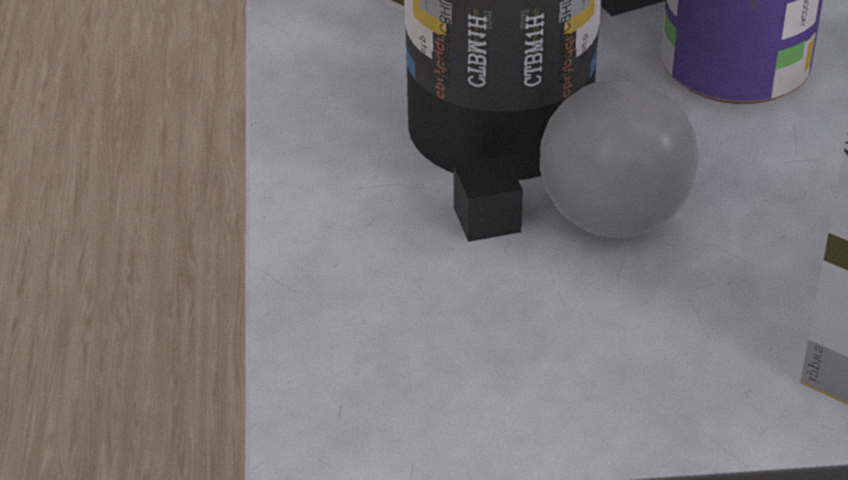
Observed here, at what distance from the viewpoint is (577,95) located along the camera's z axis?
718mm

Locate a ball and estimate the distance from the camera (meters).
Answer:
(619, 158), 0.695 meters

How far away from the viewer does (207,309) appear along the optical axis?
202.6 centimetres

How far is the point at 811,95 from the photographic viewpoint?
81.9cm

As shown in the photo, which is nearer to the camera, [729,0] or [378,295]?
[378,295]

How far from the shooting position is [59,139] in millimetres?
2283

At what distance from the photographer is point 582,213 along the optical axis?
2.337ft

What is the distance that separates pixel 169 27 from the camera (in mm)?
2483

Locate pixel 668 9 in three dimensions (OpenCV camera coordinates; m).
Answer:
(0.118, -0.111, 0.812)

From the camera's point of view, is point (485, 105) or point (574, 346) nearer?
point (574, 346)

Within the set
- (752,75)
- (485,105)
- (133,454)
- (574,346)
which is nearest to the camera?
(574,346)

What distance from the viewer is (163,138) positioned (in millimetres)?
2281

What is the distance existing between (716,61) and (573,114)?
0.121m

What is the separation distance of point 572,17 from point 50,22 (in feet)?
6.198

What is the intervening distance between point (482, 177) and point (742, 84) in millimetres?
150

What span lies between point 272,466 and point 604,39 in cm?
32.2

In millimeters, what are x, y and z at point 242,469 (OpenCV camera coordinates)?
(-197, 250, 1834)

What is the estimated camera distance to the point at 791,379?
26.60 inches
